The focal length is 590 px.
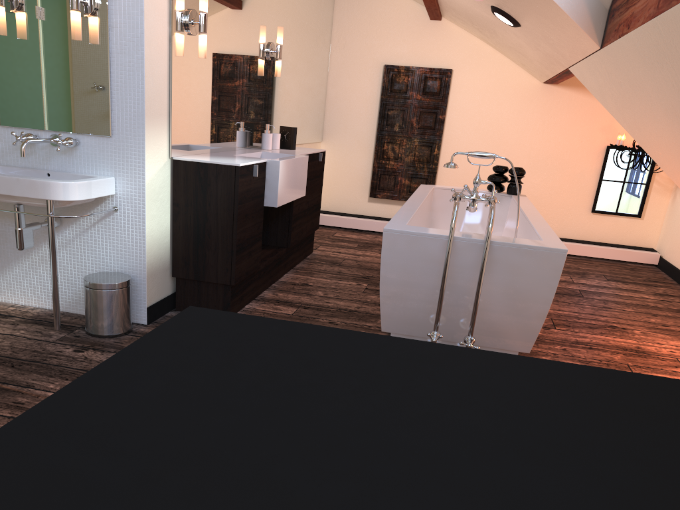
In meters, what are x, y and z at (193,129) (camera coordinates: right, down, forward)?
(-0.80, -0.81, 3.20)

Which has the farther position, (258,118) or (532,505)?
(258,118)

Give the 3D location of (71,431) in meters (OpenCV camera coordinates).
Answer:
(-0.30, 0.17, 0.65)

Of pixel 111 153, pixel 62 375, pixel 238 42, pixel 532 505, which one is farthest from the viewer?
pixel 238 42

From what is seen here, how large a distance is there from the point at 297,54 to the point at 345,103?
47.1 inches

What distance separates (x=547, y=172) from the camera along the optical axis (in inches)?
224

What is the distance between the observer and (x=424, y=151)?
5809 millimetres

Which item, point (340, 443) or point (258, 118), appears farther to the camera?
point (258, 118)

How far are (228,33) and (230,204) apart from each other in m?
1.16

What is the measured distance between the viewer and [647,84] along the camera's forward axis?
262cm

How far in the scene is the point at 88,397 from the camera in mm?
725

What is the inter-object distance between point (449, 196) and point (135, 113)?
8.38 feet

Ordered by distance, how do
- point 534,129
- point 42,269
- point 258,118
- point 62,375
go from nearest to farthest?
point 62,375 → point 42,269 → point 258,118 → point 534,129

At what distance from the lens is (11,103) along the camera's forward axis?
284 centimetres

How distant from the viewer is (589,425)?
30.0 inches

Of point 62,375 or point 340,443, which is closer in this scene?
point 340,443

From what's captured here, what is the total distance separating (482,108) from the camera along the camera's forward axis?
5.66m

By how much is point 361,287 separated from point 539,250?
5.47ft

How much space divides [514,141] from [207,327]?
207 inches

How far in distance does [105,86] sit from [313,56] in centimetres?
290

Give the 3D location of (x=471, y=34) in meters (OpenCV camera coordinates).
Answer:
(1.23, -2.29, 5.53)

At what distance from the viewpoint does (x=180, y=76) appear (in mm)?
2986

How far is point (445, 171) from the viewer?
589 cm
